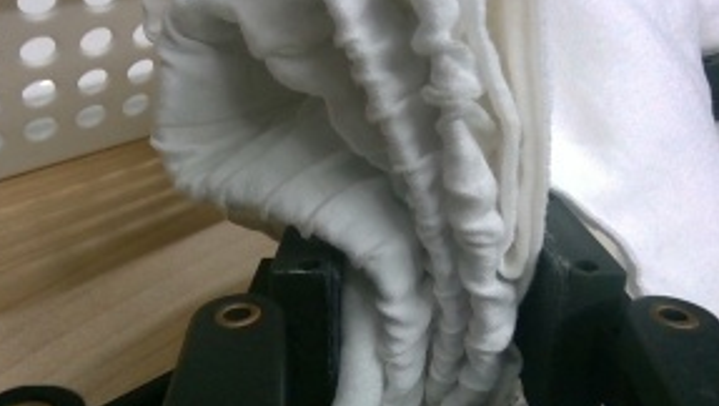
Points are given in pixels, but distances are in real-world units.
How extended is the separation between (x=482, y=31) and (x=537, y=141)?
0.061ft

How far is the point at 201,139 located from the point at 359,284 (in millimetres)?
40

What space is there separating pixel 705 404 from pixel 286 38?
7.3cm

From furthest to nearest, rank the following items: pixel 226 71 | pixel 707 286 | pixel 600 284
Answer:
pixel 707 286 → pixel 226 71 → pixel 600 284

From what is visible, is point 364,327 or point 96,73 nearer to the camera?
point 364,327

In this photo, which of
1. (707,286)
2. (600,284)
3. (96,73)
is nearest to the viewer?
(600,284)

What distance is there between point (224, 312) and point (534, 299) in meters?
0.046

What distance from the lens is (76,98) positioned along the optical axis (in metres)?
0.162

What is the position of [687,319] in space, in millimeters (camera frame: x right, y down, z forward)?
(44, 16, 71)

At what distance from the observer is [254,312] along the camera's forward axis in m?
0.074

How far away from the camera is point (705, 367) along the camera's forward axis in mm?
61

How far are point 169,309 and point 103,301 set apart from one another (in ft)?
0.061

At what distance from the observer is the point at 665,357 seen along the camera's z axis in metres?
0.063

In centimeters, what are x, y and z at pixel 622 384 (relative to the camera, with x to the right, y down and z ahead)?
(3.5, 2.4, 7.0)

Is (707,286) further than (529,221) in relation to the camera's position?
Yes

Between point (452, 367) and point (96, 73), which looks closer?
point (452, 367)

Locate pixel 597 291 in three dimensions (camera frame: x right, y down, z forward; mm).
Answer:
(33, 12, 74)

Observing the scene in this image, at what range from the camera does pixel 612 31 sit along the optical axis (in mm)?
121

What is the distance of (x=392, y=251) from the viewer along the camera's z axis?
8.6 centimetres

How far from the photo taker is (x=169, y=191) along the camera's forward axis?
194 mm

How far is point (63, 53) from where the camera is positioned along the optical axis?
5.71 inches

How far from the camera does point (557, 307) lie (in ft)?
0.246
